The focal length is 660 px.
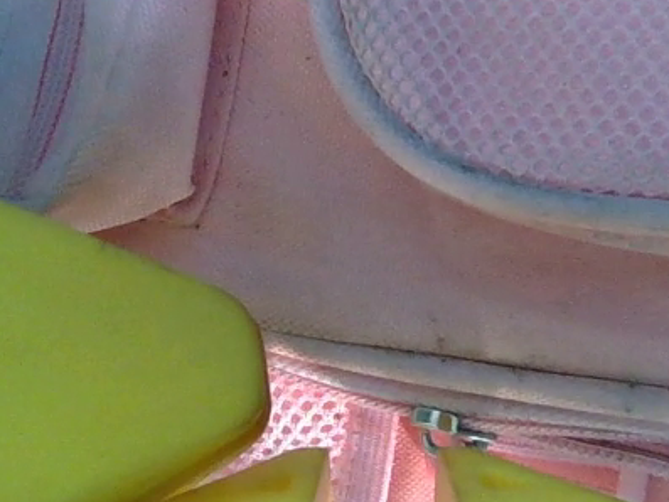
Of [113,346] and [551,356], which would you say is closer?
[113,346]

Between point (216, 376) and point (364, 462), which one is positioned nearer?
point (216, 376)

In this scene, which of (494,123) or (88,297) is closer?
(88,297)

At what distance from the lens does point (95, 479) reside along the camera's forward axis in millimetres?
57

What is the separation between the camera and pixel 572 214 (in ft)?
0.255

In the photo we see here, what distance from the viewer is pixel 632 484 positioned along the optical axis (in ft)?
0.335

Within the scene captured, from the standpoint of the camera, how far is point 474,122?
0.279 feet

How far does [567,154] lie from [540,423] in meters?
0.043

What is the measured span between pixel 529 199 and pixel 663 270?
0.024 meters

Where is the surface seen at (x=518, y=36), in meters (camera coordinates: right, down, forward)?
(0.024, -0.028, 0.084)

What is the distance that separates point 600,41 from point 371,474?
0.264ft

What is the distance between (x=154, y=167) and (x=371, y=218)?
0.133 feet

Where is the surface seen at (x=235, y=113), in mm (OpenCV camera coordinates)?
(-18, -25, 119)

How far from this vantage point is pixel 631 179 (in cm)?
7.6

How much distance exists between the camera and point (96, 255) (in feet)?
0.210

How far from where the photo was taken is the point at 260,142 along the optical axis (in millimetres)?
117

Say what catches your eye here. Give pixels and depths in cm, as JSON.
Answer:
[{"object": "pink webbing strap", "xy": [374, 501], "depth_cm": 11.8}, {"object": "smooth yellow block", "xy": [17, 366], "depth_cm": 5.6}]

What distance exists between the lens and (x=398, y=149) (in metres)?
0.088
